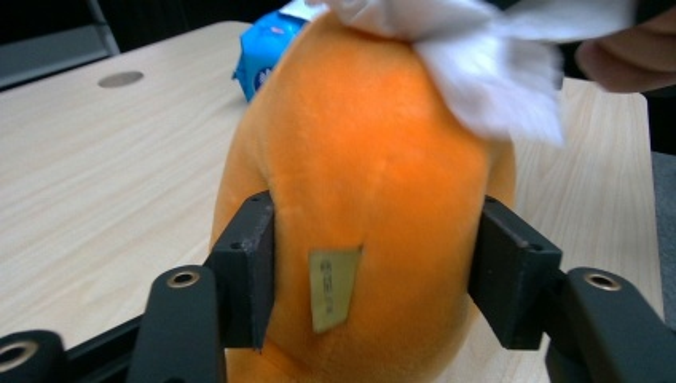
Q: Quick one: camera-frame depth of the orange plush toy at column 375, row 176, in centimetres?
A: 9.0 centimetres
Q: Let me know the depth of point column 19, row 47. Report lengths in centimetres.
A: 155.1 centimetres
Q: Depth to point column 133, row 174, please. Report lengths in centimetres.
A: 26.2 centimetres
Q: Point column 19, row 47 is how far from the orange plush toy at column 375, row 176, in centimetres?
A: 215.2 centimetres
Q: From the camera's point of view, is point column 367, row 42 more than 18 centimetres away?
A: no
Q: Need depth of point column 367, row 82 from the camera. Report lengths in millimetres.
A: 98 millimetres
